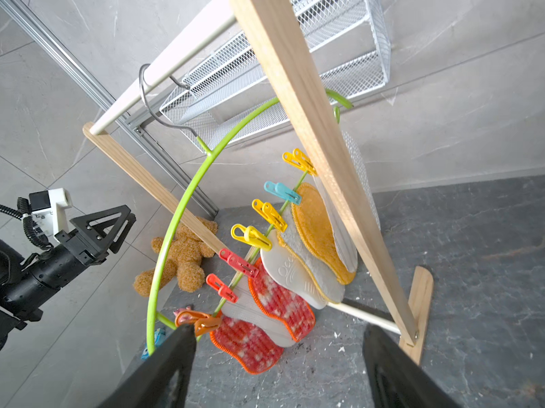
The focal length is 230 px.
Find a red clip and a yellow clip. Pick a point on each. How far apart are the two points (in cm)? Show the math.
Red clip: at (238, 262), depth ≈ 26.9 cm
Yellow clip: at (265, 208), depth ≈ 28.4 cm
Gap in the image plane ≈ 6.6 cm
Depth gap = 28.4 − 26.9 = 1.5 cm
Straight-line distance = √(gap in the image plane² + depth gap²) = √(6.6² + 1.5²) = 6.8 cm
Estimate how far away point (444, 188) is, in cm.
50.4
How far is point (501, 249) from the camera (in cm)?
38.1
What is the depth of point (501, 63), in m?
0.344
